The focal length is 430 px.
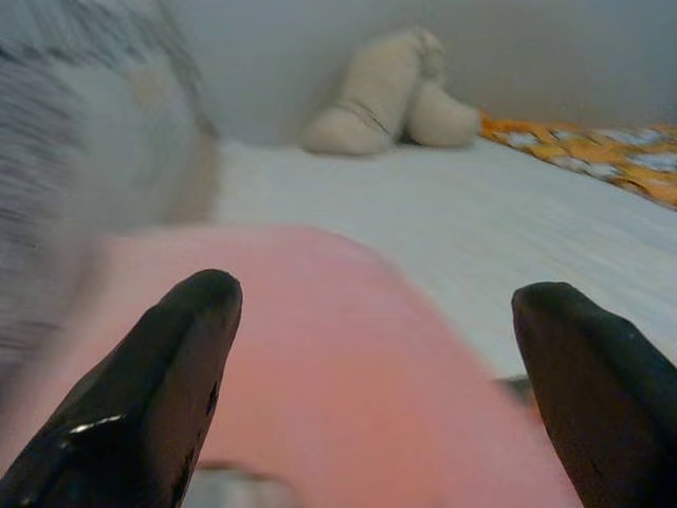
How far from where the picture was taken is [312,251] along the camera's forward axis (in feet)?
0.995

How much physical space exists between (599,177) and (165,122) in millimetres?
836

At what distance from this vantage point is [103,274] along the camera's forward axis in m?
0.275

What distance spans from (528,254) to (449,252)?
11.1 centimetres

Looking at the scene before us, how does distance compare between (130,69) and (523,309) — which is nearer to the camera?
(523,309)

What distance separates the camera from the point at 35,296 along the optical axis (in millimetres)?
215

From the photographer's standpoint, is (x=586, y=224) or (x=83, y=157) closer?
(x=83, y=157)

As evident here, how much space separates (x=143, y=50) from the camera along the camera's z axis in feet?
1.869

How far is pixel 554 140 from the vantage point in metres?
1.135

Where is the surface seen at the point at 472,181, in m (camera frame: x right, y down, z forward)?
(0.263, -0.145, 0.867)

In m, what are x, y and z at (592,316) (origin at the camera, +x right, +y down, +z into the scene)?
(0.046, 0.012, 0.079)

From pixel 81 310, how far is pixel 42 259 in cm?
3.7

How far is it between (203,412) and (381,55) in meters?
1.083

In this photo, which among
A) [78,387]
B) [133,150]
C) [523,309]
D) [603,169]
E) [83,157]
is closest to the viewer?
[78,387]

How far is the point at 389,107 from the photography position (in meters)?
1.048

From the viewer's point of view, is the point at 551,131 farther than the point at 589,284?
Yes

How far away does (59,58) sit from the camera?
1.022ft

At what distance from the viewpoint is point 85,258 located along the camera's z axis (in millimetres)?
277

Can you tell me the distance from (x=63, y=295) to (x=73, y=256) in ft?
0.106

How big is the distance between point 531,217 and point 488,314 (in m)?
0.325

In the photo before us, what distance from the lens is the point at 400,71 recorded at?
3.398ft

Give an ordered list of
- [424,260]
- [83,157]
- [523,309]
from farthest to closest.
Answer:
[424,260]
[83,157]
[523,309]

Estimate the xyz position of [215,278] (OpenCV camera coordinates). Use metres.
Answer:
(-0.028, 0.006, 0.097)
